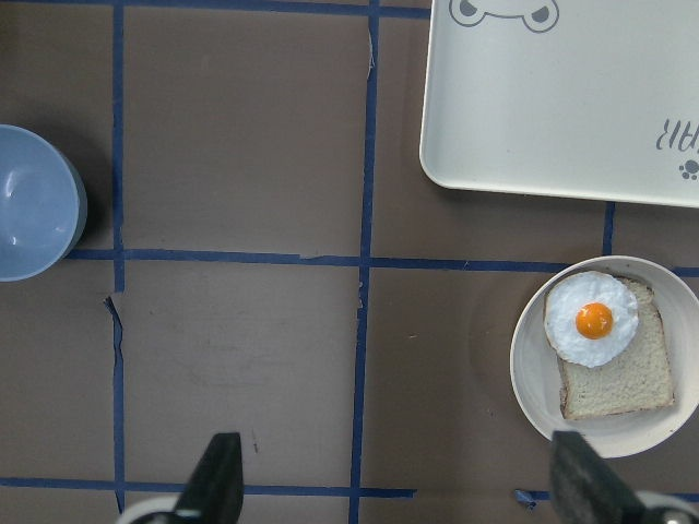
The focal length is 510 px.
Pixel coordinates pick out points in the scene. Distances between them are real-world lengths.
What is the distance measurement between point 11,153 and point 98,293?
0.497 ft

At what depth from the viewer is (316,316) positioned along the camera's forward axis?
1.648ft

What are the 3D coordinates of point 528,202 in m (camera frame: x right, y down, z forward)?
(0.171, -0.058, 0.497)

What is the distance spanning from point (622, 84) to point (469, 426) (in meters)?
0.37

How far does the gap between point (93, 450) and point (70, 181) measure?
27.0 centimetres

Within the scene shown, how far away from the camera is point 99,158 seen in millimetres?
484

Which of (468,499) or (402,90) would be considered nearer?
(402,90)

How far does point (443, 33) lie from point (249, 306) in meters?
0.32

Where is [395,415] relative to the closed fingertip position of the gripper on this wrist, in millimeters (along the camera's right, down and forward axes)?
(30, 98, 353)

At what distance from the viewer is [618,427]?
0.51 metres

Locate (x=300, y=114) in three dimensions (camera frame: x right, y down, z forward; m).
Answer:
(-0.051, -0.141, 0.484)

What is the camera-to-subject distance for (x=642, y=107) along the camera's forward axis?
1.606 feet

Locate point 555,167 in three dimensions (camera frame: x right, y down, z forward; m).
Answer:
(0.196, -0.091, 0.493)

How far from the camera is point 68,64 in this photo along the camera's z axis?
47.6 cm

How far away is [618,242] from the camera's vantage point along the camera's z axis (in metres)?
0.50

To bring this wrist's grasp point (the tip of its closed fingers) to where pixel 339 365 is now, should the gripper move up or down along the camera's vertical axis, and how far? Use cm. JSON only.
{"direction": "down", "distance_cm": 4.6}

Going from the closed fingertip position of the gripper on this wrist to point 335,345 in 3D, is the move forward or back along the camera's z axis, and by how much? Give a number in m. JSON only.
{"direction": "forward", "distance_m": 0.345}

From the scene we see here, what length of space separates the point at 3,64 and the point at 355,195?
1.164ft

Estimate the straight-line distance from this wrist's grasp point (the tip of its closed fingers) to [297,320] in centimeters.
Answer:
34.9

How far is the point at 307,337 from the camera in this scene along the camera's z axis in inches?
19.85

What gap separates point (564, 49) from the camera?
0.48m

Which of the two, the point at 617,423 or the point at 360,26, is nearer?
the point at 360,26

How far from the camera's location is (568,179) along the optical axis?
494mm

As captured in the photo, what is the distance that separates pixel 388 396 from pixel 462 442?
0.09 meters
